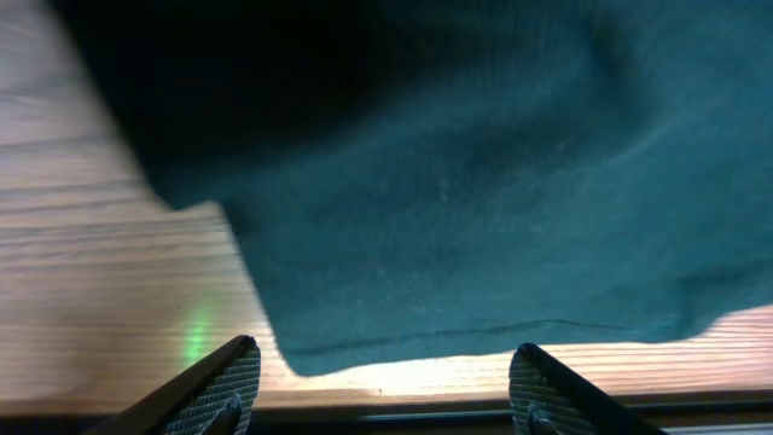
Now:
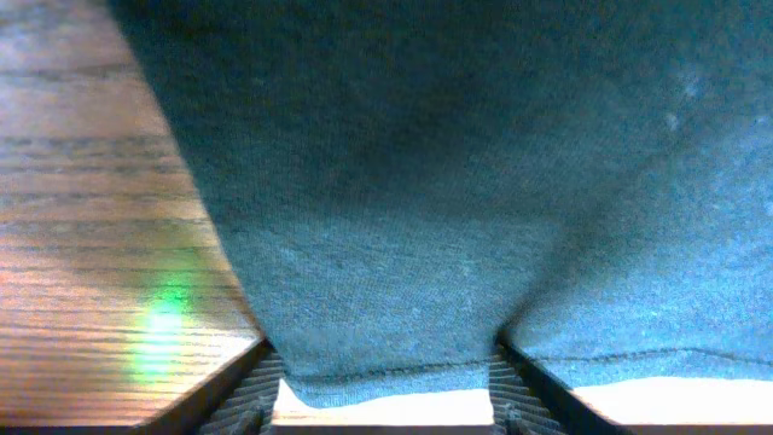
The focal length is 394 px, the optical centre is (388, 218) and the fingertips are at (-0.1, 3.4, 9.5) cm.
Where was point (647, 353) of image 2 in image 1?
[524, 325]
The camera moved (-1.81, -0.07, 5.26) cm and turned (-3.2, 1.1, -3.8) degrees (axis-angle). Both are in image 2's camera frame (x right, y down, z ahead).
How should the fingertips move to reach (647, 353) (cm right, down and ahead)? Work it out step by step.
Same point in image 1: (524, 325)
Lens distortion: small
Corrected for the turn = (524, 325) rotated by (3.2, -1.1, 3.8) degrees = (507, 309)
Shift in x = 507 − 647 = -140 px
Pixels from centre = 507 − 388 = 119 px
Depth = (focal length × move right − pixels from centre × move ahead) ÷ shift = (394 × (-1.81) − 119 × 5.26) ÷ (-140) = (-713.14 − 625.94) ÷ (-140) = -1339.08 ÷ (-140) = 9.6 cm
Right of the camera = (x − centre x) × depth ÷ focal length = (647 − 388) × 9.6 ÷ 394 = 6.3 cm
Down from the camera = (y − centre y) × depth ÷ focal length = (353 − 218) × 9.6 ÷ 394 = 3.3 cm
From the fingertips = (right, down, depth) − fingertips = (6.3, 3.3, 9.6) − (-0.1, 3.4, 9.5) = (6.4, -0.1, 0.1) cm
If I closed now, would that point be between the fingertips? no
